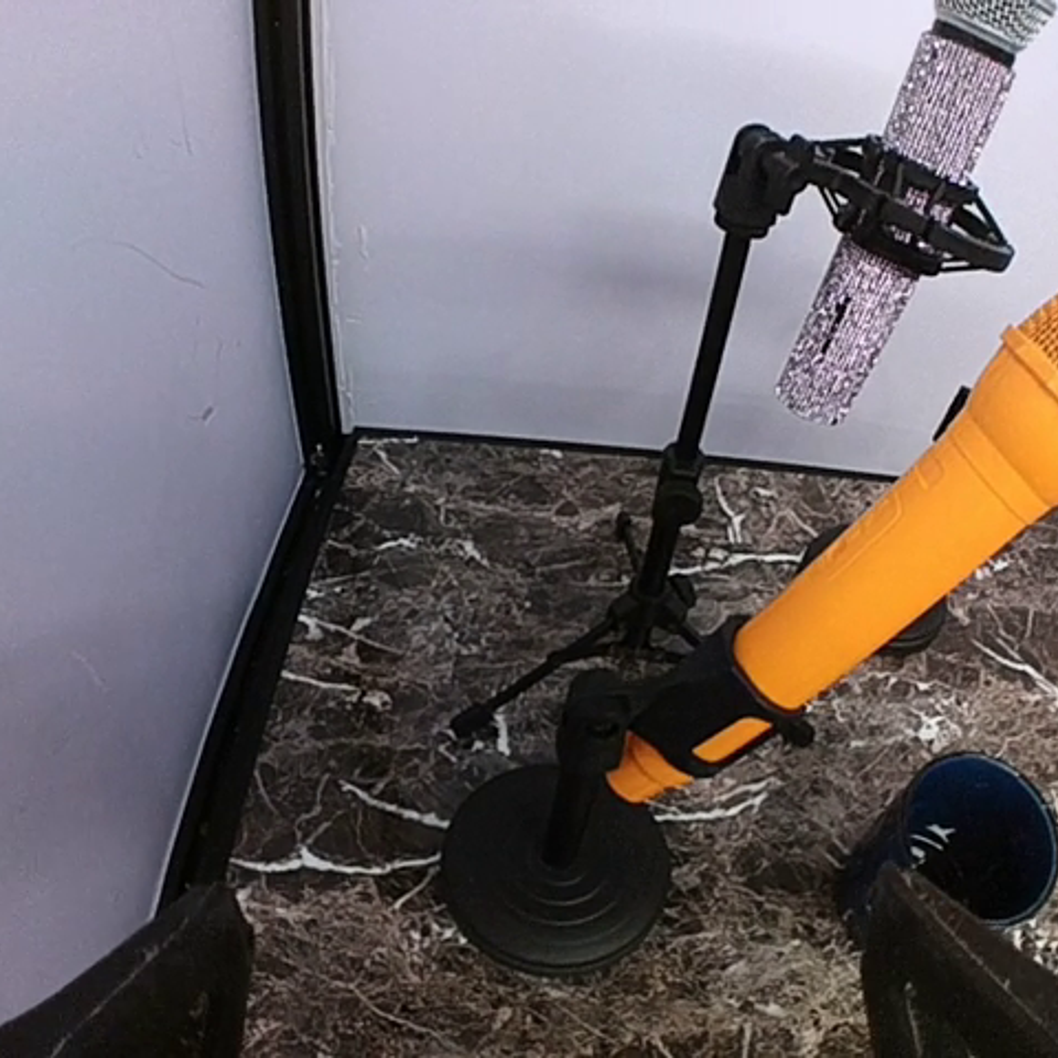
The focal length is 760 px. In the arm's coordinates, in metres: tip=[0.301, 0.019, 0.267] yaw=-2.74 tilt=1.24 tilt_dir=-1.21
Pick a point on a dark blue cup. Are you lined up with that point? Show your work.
Dark blue cup: pixel (970, 825)
Where the gripper would land if lowered vertically: below the picture
Gap right in the picture ~ 0.234 m
Gap up in the picture ~ 0.103 m
Picture right, in the arm's axes = (cos(yaw), sin(yaw)) = (cos(-2.74), sin(-2.74)) = (-0.920, -0.391)
Picture up, in the arm's axes = (-sin(yaw), cos(yaw)) = (0.391, -0.920)
Move = gap right * picture right + gap up * picture up = 0.234 * (-0.920, -0.391) + 0.103 * (0.391, -0.920) = (-0.175, -0.186) m
Target = tip + move = (0.301, 0.019) + (-0.175, -0.186) = (0.126, -0.167) m
Distance to move = sqrt((-0.175)**2 + (-0.186)**2) = 0.255 m
Lined up (within 0.02 m)? 0.255 >= 0.02, so no
